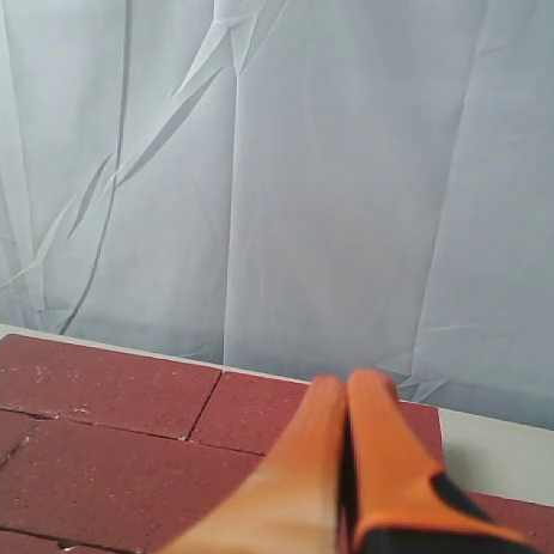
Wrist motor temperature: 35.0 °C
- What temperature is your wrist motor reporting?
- 35.0 °C
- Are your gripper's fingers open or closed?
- Closed, or nearly so
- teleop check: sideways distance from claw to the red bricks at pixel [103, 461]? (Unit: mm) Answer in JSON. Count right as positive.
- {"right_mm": -204}
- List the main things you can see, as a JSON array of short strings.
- ["red bricks", "grey sheet", "orange gripper fingers", "pale surface"]
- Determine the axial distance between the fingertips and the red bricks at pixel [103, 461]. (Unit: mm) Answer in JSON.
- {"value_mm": 308}
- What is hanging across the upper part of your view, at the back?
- It is a creased, pale grey sheet that looks like fabric or plastic.
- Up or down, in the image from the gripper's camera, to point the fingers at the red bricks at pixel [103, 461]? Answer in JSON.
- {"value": "down"}
